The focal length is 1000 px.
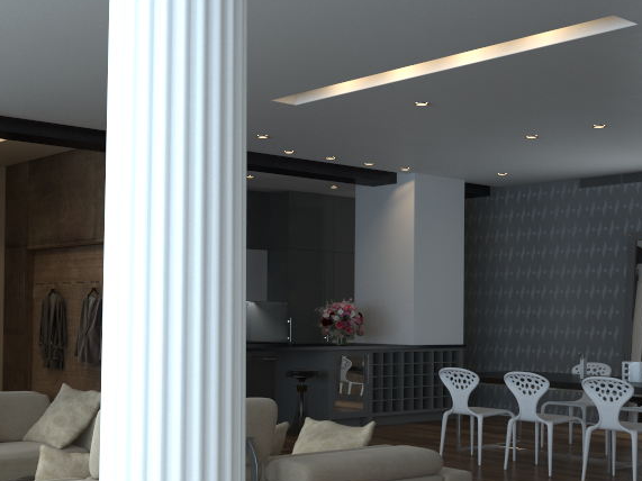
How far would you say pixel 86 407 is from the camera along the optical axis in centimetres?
652

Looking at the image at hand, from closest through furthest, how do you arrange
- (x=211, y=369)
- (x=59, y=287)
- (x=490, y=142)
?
(x=211, y=369) → (x=490, y=142) → (x=59, y=287)

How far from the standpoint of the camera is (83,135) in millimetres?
9348

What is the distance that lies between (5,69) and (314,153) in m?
4.28

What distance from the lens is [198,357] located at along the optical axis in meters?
1.11

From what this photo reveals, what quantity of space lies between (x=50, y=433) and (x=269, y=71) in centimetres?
293

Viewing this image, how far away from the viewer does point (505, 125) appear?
9150mm

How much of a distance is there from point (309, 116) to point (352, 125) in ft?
1.84

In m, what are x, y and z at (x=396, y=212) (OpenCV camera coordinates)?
(0.91, -0.33, 12.27)

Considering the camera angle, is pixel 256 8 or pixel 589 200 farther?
pixel 589 200

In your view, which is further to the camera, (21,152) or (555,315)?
(555,315)

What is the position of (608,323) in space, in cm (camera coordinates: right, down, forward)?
(342, 99, 1215)

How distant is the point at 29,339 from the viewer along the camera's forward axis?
36.3 ft

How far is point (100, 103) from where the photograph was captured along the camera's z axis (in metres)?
8.16

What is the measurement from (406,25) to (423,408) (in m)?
7.05

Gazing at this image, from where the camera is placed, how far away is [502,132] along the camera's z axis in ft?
31.1

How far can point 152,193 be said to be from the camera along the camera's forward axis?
1118 mm

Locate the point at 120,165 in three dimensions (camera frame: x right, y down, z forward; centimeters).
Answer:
(-23, -9, 114)

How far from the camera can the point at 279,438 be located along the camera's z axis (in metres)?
4.15

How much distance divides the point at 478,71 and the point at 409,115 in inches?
61.3

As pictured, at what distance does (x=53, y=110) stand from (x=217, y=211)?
7.68m

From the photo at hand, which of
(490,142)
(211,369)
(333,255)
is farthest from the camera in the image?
(333,255)
